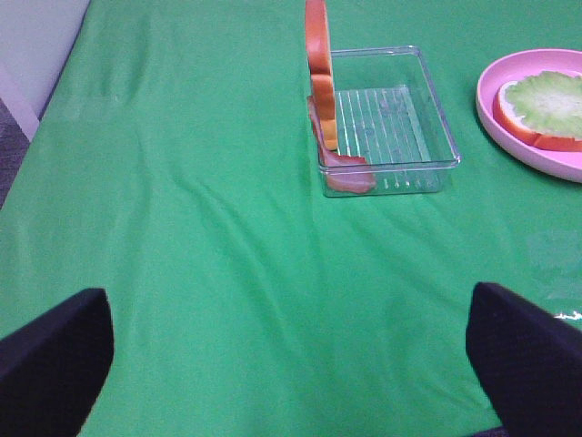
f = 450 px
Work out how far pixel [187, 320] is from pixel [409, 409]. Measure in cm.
18.7 cm

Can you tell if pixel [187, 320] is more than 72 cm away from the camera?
No

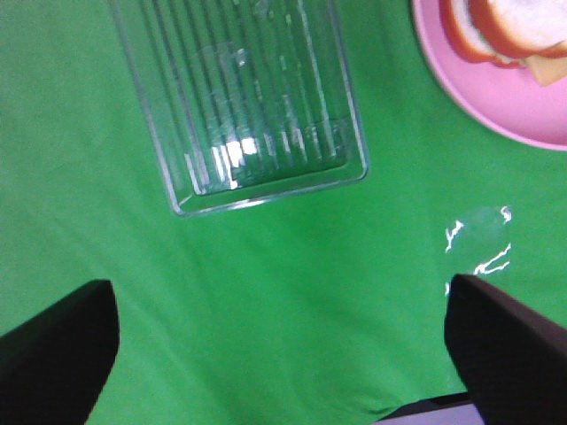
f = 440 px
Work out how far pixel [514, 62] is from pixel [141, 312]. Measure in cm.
32.6 cm

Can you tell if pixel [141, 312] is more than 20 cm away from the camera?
Yes

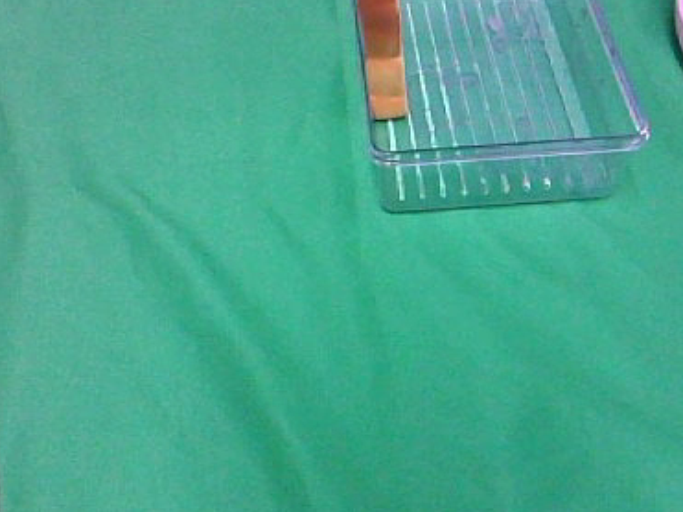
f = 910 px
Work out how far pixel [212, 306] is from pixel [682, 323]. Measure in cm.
21.7 cm

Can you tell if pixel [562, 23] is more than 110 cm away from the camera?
No

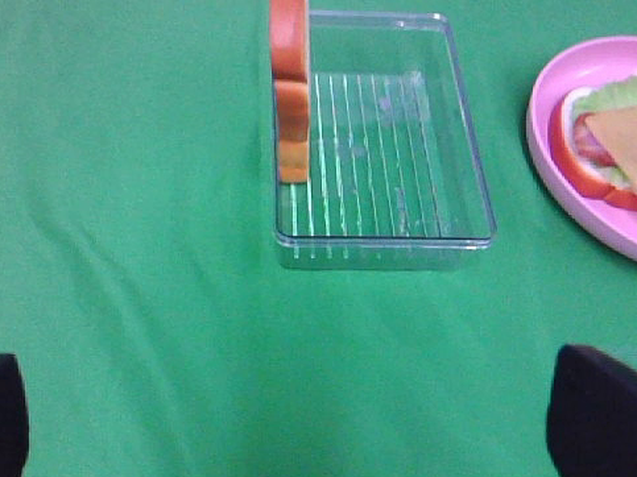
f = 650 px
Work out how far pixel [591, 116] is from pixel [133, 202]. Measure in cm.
32.3 cm

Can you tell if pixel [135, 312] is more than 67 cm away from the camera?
No

